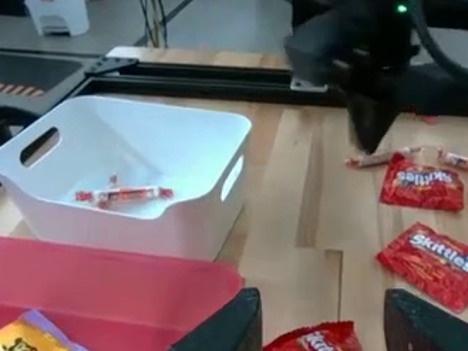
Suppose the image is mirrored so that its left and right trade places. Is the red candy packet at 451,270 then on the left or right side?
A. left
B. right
A.
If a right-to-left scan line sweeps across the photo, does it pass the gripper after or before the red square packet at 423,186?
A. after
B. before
A.
